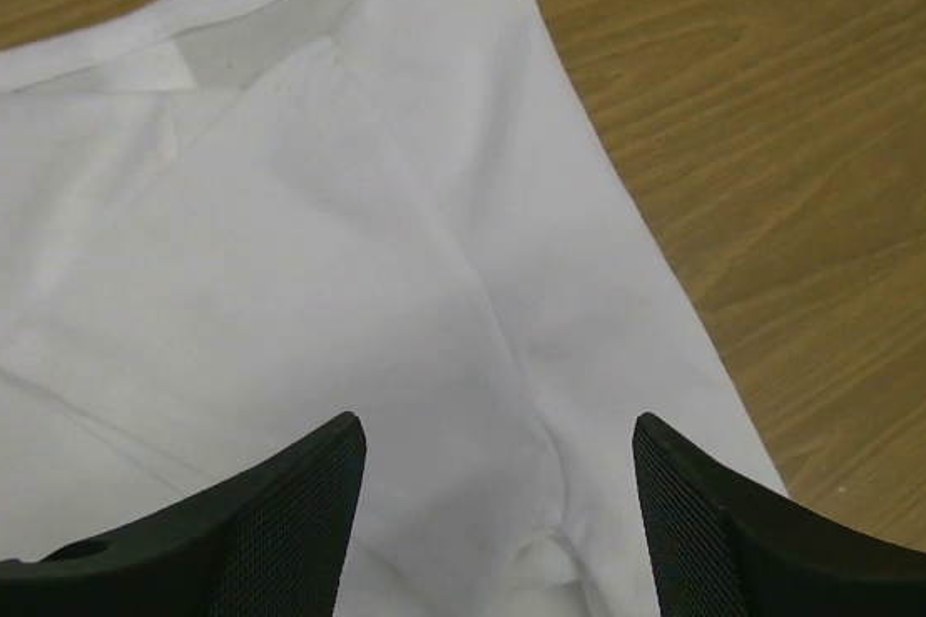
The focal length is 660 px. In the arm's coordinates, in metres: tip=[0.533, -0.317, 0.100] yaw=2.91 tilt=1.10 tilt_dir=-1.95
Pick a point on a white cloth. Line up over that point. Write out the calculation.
White cloth: at (301, 193)
Going straight down, the gripper lands at: (445, 443)
Error right in the picture ≈ -0.051 m
Error up in the picture ≈ 0.082 m
Picture right, in the arm's axes = (cos(yaw), sin(yaw)) = (cos(2.91), sin(2.91)) = (-0.973, 0.230)
Picture up, in the arm's axes = (-sin(yaw), cos(yaw)) = (-0.230, -0.973)
Move = error right · picture right + error up · picture up = -0.051 · (-0.973, 0.230) + 0.082 · (-0.230, -0.973) = (0.031, -0.092) m
Target = tip + move = (0.533, -0.317) + (0.031, -0.092) = (0.564, -0.409) m
Distance to move = √(0.031² + (-0.092)²) = 0.097 m
Lined up before moving (within 0.02 m)? 0.097 ≥ 0.02, so no
